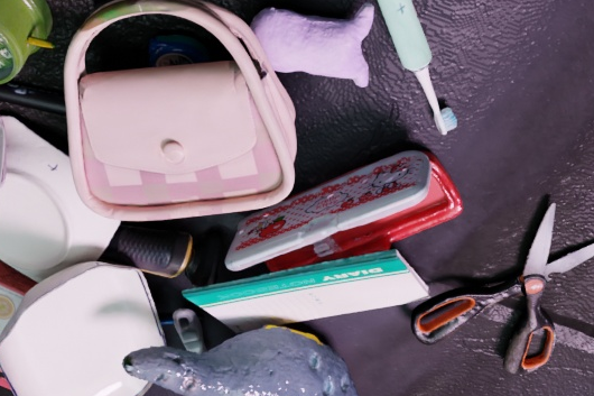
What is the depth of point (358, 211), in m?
0.890
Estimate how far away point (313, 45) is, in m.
0.849
